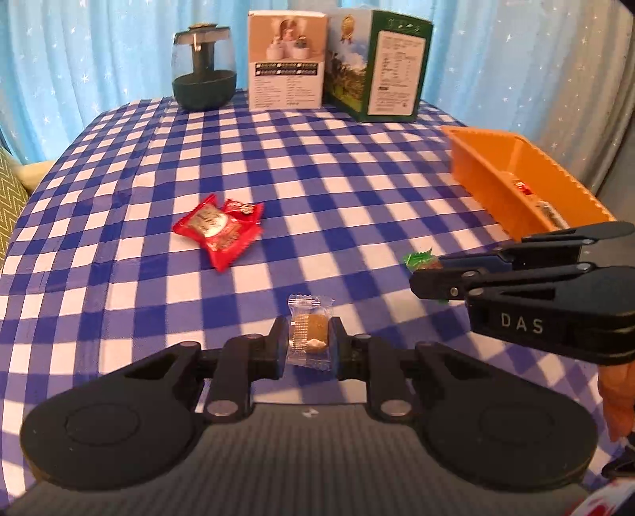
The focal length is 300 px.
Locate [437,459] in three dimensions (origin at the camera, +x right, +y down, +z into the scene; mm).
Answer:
(25, 40, 42)

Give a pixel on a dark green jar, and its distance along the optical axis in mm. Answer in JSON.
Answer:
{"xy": [203, 69], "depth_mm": 450}

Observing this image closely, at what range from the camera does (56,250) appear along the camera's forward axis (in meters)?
0.228

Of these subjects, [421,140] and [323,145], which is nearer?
[323,145]

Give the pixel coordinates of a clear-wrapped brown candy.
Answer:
[310, 331]

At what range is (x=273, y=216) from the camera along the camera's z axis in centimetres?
28.6

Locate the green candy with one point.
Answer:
[420, 260]

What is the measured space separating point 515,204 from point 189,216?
329 mm

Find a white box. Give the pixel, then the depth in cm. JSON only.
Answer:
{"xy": [286, 66], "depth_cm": 43.7}

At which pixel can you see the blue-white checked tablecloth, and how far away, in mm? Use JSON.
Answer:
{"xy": [357, 190], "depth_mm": 325}

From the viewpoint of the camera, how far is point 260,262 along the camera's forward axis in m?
0.246

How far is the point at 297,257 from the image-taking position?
252 mm

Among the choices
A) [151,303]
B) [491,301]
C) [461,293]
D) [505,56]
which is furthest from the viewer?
[505,56]

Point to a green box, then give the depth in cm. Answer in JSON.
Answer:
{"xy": [380, 66], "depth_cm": 39.9}

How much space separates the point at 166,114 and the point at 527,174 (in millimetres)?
652

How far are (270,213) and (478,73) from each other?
0.831 meters

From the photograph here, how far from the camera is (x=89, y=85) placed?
627 millimetres

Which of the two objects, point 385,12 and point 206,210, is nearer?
point 206,210

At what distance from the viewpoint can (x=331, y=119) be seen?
46.1 centimetres

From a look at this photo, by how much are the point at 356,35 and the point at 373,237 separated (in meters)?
0.352

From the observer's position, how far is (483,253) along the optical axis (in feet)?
0.533

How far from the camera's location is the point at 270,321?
0.683 ft

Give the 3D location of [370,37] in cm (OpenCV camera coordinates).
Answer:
(9.2, -32.4, 35.9)
